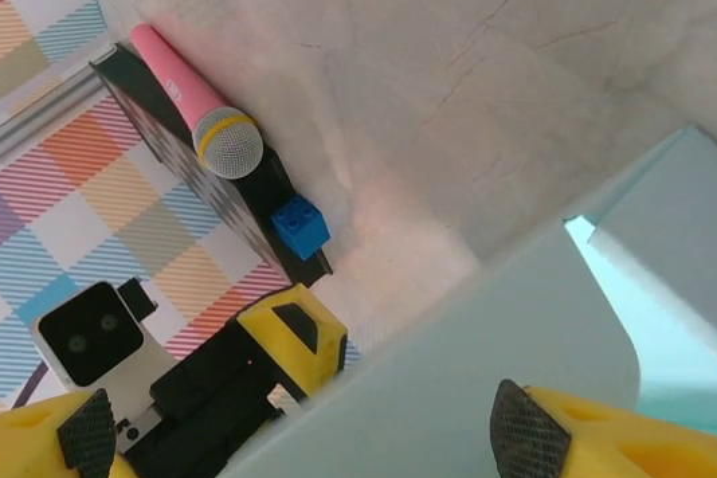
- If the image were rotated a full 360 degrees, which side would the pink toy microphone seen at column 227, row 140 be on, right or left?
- Left
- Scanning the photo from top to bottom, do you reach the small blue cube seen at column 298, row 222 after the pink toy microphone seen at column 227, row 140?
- Yes
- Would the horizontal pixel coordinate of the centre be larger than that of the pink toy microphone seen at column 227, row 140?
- Yes
